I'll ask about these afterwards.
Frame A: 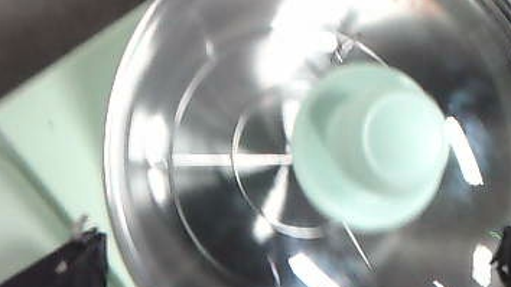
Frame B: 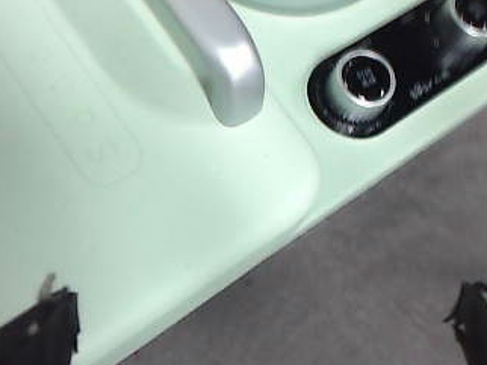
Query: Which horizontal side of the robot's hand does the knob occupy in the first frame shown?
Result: right
